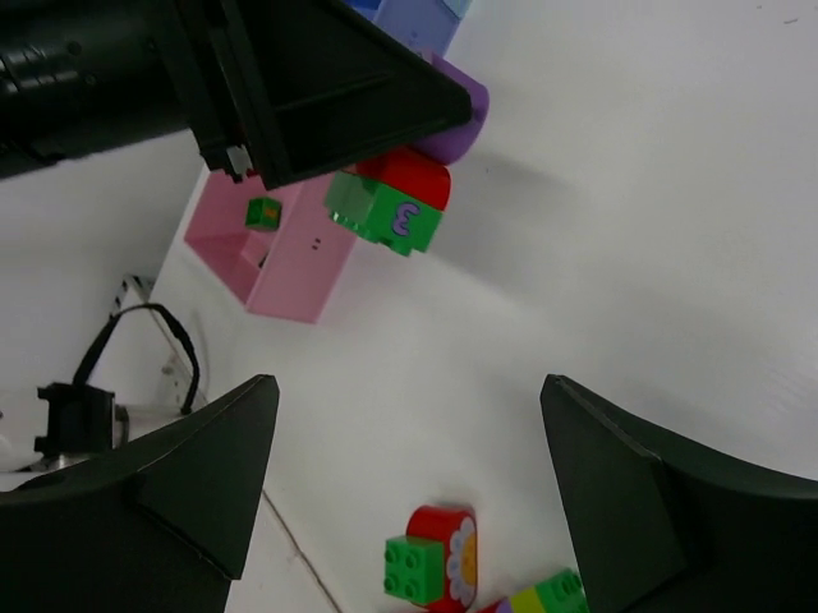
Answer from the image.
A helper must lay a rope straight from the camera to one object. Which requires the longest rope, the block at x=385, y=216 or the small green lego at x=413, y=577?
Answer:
The small green lego.
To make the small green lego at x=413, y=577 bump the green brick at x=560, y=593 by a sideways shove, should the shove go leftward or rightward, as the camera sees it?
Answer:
Rightward.
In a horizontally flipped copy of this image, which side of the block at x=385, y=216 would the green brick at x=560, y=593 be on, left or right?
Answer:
Left.
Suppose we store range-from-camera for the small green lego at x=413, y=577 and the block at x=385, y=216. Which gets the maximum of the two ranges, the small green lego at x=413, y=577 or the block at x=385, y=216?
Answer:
The small green lego.
